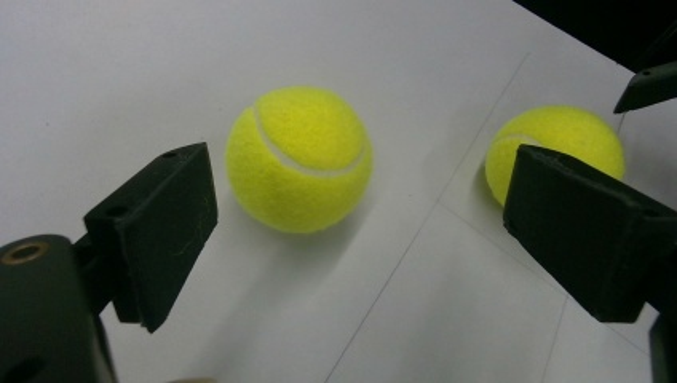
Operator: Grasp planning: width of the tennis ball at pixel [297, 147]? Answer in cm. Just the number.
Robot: 6
